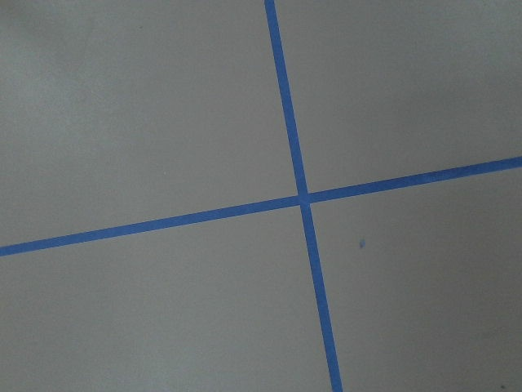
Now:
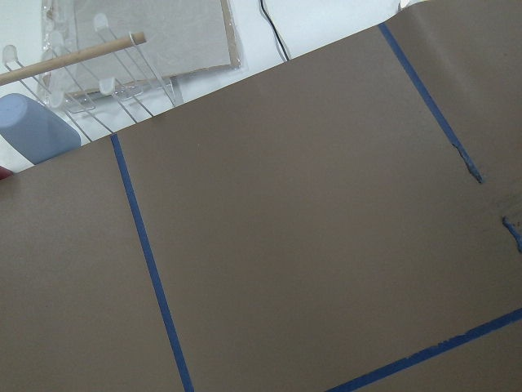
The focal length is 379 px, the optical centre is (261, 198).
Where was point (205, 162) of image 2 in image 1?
out of view
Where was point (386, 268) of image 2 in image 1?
out of view
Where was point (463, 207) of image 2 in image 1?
out of view
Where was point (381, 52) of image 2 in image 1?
out of view
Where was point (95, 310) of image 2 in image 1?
[196, 43]
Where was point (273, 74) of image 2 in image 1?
out of view
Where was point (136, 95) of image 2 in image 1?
out of view
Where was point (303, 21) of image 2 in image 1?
out of view
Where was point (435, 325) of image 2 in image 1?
out of view
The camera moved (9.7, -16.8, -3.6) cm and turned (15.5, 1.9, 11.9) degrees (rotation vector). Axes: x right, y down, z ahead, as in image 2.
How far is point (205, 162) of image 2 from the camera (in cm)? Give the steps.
Match in image 1: out of view, so can't triangulate
Depth ≈ 49.8 cm
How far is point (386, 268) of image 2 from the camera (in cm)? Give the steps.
Match in image 1: out of view, so can't triangulate
Depth ≈ 43.5 cm
